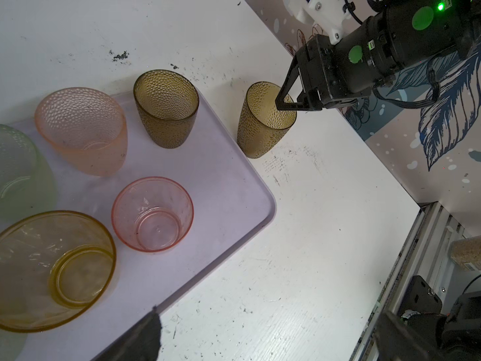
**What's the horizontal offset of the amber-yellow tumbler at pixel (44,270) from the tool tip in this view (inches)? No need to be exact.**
Approximately 9 inches to the left.

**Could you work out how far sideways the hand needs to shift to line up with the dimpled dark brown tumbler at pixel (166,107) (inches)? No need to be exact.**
6 inches to the left to line up with the dimpled dark brown tumbler at pixel (166,107).

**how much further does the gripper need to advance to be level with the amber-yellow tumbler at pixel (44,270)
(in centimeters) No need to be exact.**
That'd be 11 centimeters.

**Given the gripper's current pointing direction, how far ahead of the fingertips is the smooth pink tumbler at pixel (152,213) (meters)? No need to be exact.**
0.19 meters along the approach axis.

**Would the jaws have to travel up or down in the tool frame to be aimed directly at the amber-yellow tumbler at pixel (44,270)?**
To aim directly at the amber-yellow tumbler at pixel (44,270), the end effector must shift, in its own frame, down.

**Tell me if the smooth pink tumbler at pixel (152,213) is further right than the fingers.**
No.

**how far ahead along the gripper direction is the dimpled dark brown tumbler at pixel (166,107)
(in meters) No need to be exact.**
It's 0.29 meters.

